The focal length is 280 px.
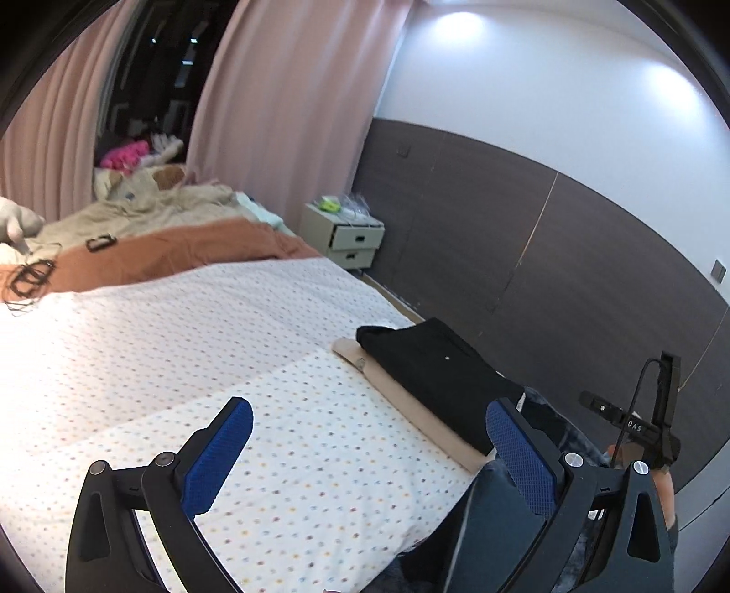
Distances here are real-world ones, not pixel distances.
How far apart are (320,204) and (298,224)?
219 mm

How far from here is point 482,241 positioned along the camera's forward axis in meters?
1.426

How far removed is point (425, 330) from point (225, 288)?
57.1cm

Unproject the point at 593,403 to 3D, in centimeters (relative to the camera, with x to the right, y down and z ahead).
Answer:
(25.9, 9.7, 23.2)

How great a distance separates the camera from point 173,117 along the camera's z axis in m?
1.263

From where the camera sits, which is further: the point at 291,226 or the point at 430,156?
the point at 291,226

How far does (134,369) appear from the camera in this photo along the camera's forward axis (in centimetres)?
43.2

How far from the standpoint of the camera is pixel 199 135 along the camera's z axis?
3.391 ft

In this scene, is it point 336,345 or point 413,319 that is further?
point 413,319

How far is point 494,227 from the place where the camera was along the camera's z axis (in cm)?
136.0

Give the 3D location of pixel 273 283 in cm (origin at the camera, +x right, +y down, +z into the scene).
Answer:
(-28.3, -10.6, 82.6)

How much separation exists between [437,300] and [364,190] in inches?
39.47

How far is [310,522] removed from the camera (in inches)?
12.99

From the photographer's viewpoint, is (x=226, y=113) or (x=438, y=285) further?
(x=438, y=285)

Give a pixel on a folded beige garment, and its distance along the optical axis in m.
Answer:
(411,406), 0.549 m

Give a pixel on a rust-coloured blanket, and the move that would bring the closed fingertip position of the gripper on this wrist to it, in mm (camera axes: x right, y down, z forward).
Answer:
(182, 256), offset (-568, -228, 597)

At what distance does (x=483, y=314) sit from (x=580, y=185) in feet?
2.984

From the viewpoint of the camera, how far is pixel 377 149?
180.8 cm

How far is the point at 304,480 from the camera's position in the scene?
0.388m
